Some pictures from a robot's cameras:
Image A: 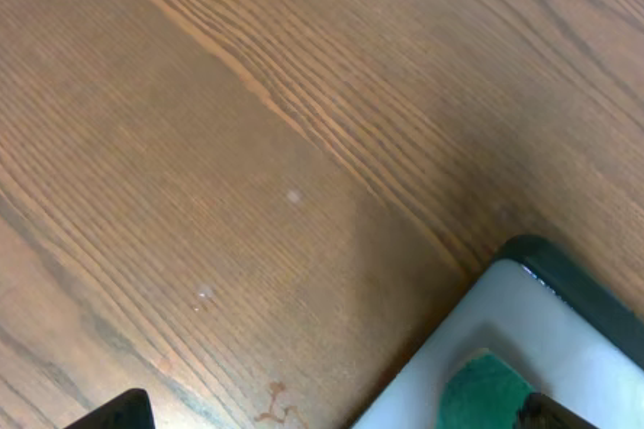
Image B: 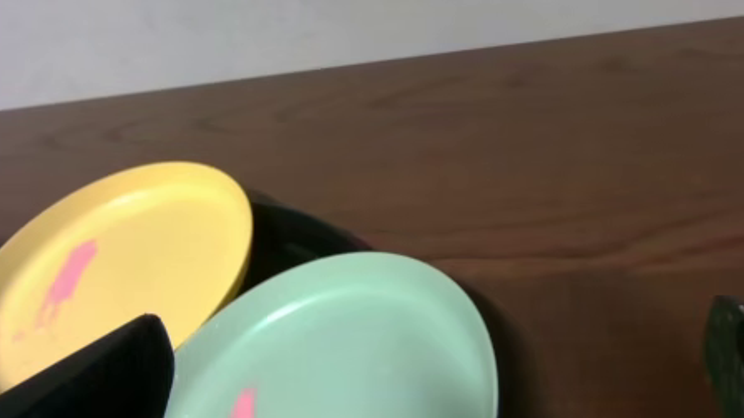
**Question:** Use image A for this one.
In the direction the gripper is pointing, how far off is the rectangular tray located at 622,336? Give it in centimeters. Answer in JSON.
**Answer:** {"value_cm": 19.1}

